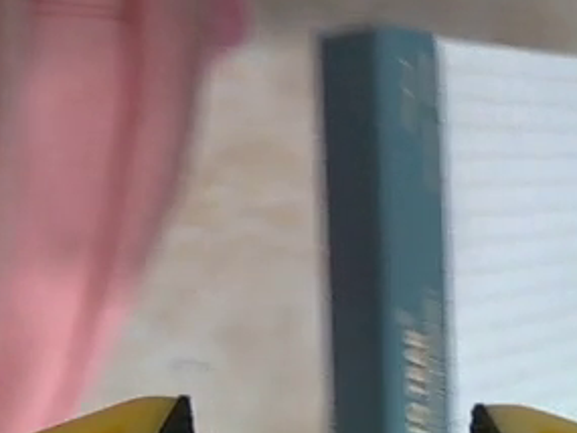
**farther from camera: pixel x=414, y=104 or pixel x=37, y=140?**
Pixel x=37, y=140.

**what is distance between pixel x=37, y=140 and pixel x=187, y=288**
0.145 m.

**Need depth of pixel x=418, y=203 from the camera.**
0.133 m.

